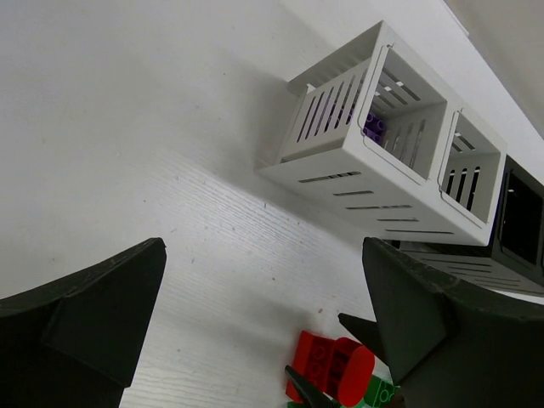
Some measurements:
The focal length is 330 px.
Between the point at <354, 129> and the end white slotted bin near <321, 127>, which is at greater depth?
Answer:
the end white slotted bin near <321, 127>
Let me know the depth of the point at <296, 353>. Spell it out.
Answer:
thirty-four centimetres
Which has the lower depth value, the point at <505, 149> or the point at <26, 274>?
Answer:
the point at <26, 274>
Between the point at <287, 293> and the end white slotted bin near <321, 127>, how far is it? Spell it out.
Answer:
seventeen centimetres
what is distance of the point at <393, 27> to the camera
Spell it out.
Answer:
forty-four centimetres
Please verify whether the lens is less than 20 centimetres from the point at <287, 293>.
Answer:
nope
